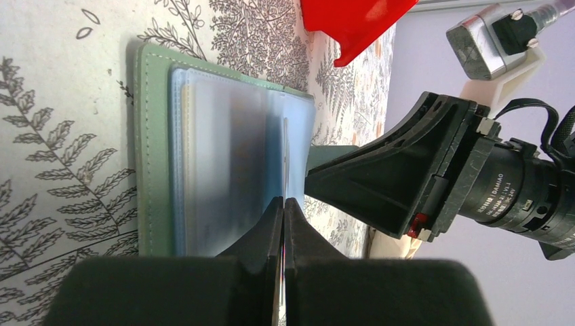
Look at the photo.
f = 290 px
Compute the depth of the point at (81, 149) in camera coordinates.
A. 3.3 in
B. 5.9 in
A
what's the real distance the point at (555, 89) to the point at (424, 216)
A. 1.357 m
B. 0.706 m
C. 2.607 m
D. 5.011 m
B
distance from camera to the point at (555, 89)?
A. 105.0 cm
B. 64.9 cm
B
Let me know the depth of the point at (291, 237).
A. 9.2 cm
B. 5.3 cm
A
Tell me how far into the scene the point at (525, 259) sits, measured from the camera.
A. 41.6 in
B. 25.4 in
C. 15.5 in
B
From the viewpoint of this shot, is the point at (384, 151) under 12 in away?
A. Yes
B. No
A
